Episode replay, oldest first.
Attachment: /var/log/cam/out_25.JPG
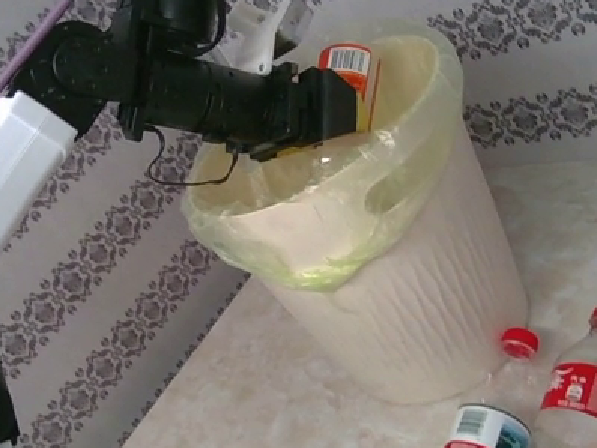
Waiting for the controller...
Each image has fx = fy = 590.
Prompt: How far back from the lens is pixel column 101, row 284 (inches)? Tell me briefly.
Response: Depth: 34 inches.

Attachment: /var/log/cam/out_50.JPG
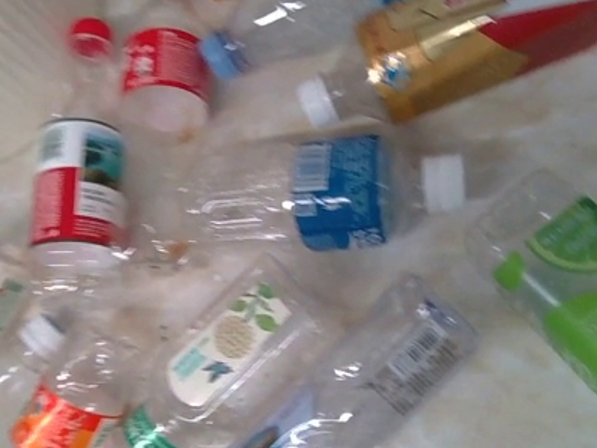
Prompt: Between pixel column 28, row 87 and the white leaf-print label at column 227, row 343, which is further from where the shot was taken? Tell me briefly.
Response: Looks like pixel column 28, row 87.

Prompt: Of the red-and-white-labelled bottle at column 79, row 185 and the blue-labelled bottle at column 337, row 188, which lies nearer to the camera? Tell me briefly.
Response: The blue-labelled bottle, by the look of it.

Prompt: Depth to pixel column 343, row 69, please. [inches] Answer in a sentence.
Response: I'd say 14 inches.

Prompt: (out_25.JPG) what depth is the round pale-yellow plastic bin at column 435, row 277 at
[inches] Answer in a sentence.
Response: The camera is 21 inches from the round pale-yellow plastic bin at column 435, row 277.

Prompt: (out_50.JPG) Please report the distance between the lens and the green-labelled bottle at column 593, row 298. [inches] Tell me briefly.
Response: 10 inches.

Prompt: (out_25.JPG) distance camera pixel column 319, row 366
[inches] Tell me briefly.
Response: Around 29 inches.

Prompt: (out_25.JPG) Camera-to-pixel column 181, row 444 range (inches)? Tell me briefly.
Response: Estimated at 30 inches.

